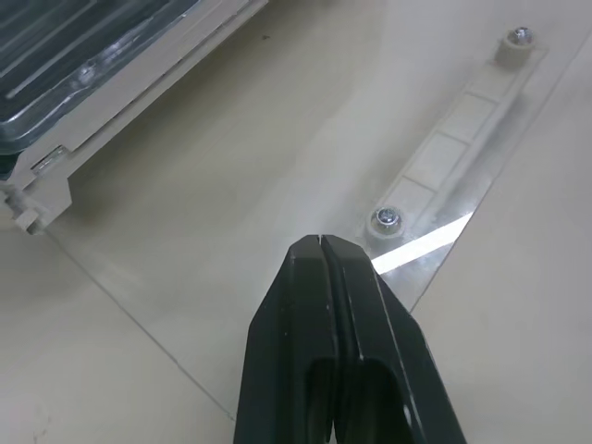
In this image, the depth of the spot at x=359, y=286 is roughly 3 inches.
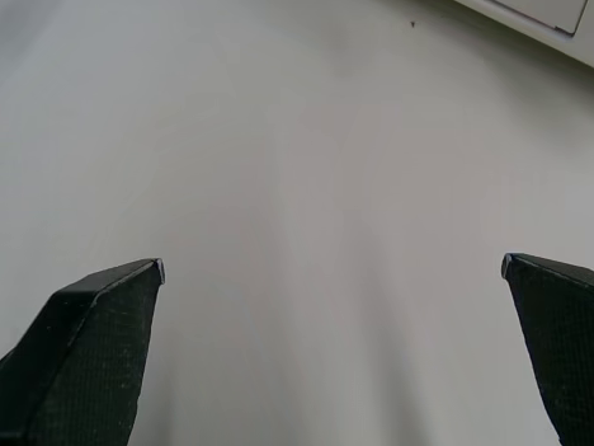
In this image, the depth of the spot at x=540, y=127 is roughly 9 inches.
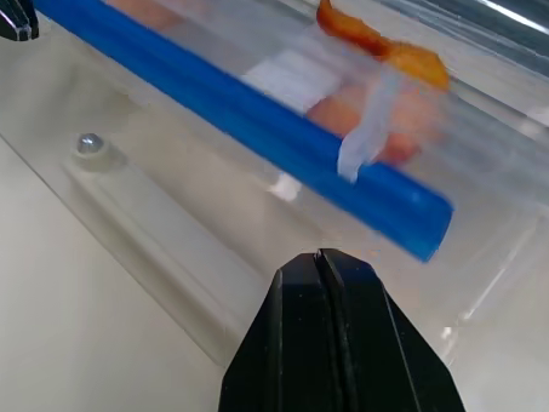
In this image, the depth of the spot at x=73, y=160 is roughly 8 inches.
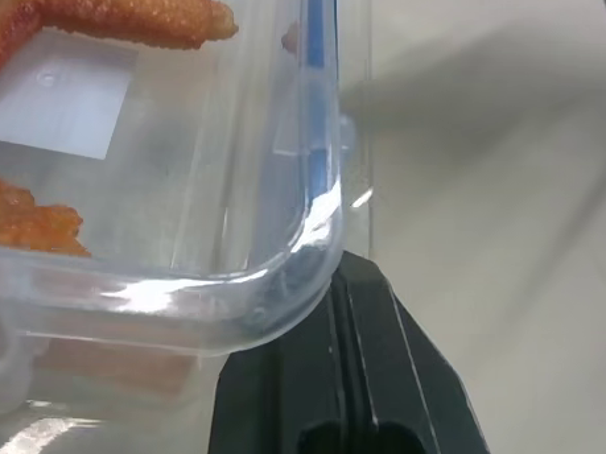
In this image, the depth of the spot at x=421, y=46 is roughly 11 inches.
